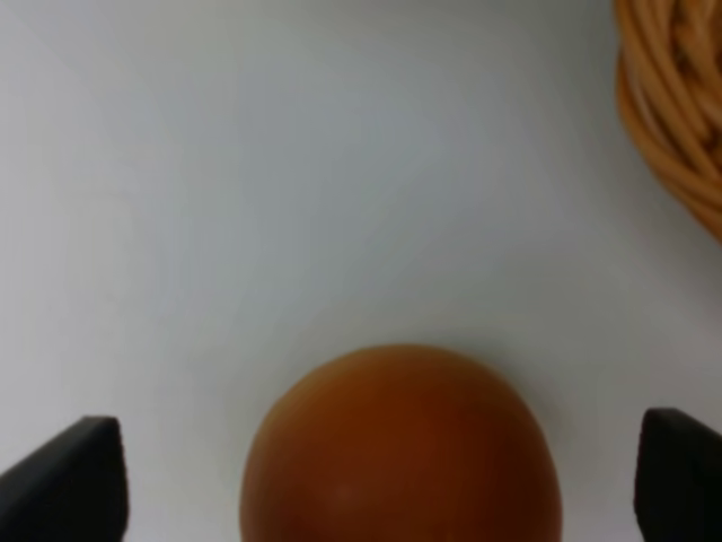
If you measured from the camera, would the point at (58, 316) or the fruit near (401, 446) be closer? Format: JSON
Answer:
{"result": "fruit near (401, 446)"}
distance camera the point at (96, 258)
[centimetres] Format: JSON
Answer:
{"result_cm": 18.0}
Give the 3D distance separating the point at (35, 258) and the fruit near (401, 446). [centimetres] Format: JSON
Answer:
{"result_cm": 10.7}
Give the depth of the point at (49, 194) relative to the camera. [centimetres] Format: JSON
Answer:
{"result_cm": 17.9}
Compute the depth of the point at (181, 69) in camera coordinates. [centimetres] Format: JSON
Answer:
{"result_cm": 18.3}
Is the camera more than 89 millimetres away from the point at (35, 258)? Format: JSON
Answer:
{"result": true}
